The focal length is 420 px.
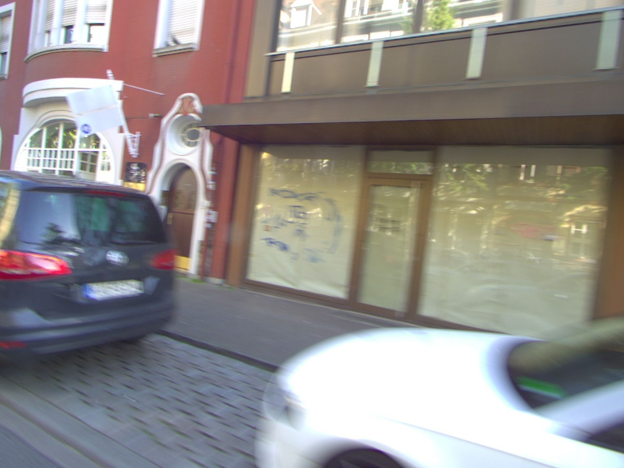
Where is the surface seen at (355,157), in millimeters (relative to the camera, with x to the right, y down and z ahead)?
(740, -1263, 7346)

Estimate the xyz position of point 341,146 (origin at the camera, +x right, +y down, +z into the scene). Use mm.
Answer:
(507, -1503, 7518)

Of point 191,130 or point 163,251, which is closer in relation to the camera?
point 163,251

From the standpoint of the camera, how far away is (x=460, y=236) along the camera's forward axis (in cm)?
649

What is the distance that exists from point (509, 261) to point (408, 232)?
4.85ft

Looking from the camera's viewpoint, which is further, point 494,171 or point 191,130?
point 191,130

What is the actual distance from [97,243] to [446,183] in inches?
202

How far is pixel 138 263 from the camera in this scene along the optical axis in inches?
145

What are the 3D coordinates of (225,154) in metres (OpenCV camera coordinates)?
(-1.77, -1.57, 8.48)

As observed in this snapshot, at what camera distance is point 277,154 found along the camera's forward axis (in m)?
8.08

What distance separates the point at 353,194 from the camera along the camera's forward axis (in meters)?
7.33

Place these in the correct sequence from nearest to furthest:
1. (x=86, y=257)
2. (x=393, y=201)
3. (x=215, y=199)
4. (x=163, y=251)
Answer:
(x=86, y=257), (x=163, y=251), (x=393, y=201), (x=215, y=199)

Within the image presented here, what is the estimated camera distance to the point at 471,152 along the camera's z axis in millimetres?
6479

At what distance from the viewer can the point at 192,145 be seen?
9291 mm

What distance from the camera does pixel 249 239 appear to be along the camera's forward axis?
8206mm

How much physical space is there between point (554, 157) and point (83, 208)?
231 inches

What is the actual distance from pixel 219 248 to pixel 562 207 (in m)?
5.82

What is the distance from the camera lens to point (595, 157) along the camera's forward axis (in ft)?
19.0

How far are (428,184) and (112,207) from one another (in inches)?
188

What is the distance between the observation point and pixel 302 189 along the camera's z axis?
25.5ft

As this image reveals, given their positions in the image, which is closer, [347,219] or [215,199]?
[347,219]

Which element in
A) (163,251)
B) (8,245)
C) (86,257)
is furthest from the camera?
(163,251)

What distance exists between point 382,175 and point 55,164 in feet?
38.3
